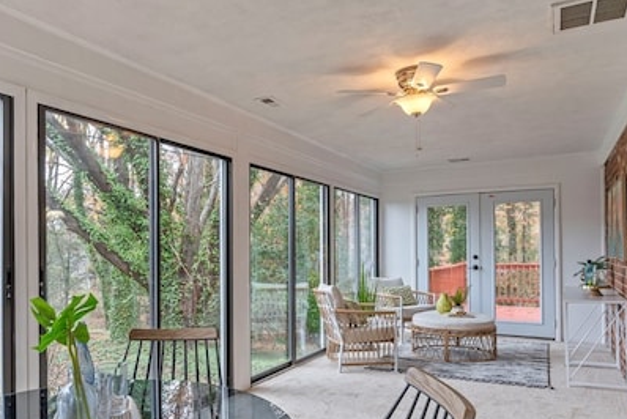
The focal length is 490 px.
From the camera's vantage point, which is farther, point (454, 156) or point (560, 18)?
point (454, 156)

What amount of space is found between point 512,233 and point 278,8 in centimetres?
545

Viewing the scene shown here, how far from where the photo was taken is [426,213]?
7387 mm

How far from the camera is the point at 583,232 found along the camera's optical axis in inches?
257

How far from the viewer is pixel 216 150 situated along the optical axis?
3850 mm

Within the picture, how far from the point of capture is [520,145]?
5.89m

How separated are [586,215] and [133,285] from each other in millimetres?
5735

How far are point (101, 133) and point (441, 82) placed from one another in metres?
2.24

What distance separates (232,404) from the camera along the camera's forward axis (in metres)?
1.76

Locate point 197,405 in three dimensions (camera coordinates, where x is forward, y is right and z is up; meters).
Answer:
(1.74, -0.43, -0.73)

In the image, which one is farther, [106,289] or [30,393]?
[106,289]

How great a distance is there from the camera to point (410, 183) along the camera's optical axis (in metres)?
7.40

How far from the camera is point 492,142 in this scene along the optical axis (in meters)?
5.65

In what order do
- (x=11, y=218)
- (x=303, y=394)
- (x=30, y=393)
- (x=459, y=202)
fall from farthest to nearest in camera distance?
1. (x=459, y=202)
2. (x=303, y=394)
3. (x=11, y=218)
4. (x=30, y=393)

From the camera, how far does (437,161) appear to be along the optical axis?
6797mm

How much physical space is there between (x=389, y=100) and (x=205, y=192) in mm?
1588

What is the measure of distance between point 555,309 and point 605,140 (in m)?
2.20

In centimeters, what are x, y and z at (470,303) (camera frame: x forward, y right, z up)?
(700, 216, -133)

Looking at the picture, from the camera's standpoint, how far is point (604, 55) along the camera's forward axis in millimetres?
3220

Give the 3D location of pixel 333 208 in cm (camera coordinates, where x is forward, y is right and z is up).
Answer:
(588, 21, 0)

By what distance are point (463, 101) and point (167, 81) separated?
2292 mm

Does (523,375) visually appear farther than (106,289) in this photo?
Yes

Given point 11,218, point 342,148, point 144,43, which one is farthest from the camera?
point 342,148
